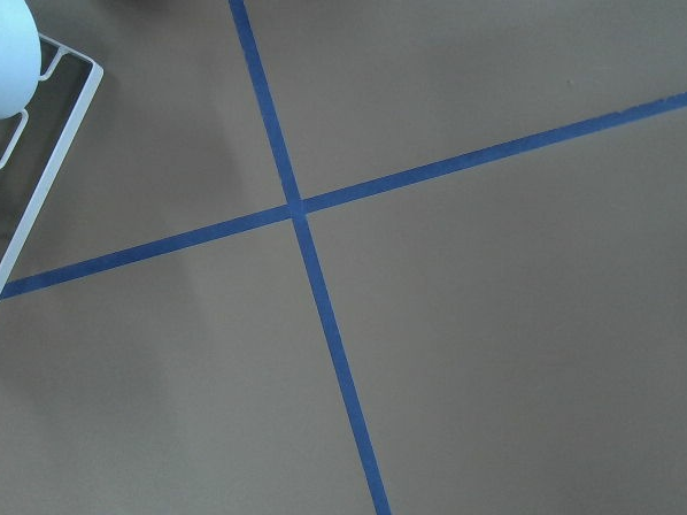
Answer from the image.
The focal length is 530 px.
Input: In three-dimensional space, how far apart are the spot at pixel [664, 459] and the spot at pixel [270, 15]? (Unit: m) Use a full sentence.
Output: The 3D distance between the spot at pixel [664, 459] and the spot at pixel [270, 15] comes to 0.411 m.
Input: Distance of the spot at pixel [637, 108] from the lens? (Unit: m) Use a full sentence.
Output: The spot at pixel [637, 108] has a depth from the camera of 0.373 m.
Input: Tell me how far into the scene the spot at pixel [664, 459] sits, measured from the camera. (Unit: m) Use a full sentence.
Output: The spot at pixel [664, 459] sits 0.376 m from the camera.
Input: Measure how far the spot at pixel [306, 490] and the spot at pixel [637, 108] are from each other. (Unit: m) Use a full sentence.
Output: The distance from the spot at pixel [306, 490] to the spot at pixel [637, 108] is 0.349 m.
Input: How far is the spot at pixel [306, 490] from me, looking through this camera? (Unit: m) Use a full sentence.
Output: From where the picture was taken, the spot at pixel [306, 490] is about 0.365 m away.
